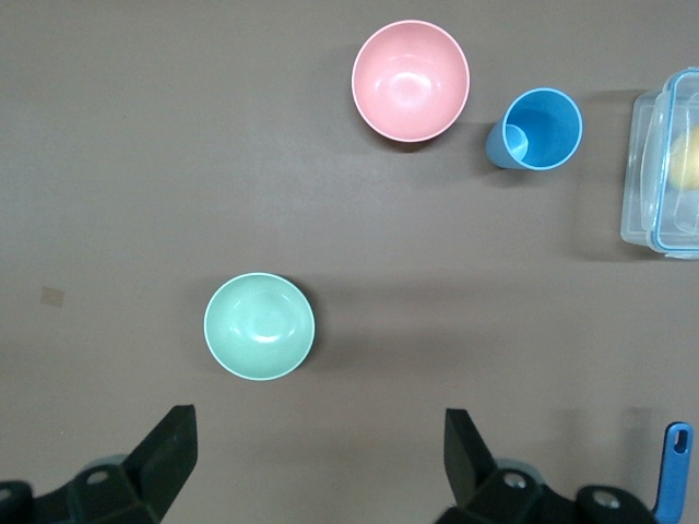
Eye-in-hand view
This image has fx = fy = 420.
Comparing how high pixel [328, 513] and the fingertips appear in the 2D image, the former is lower.
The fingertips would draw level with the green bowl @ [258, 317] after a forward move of 39.8 centimetres.
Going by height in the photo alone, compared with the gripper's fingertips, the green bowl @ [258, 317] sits higher.
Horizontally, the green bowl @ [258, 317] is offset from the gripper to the left.
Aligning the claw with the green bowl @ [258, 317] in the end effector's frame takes 11.1 centimetres to the left and 5.8 centimetres down.
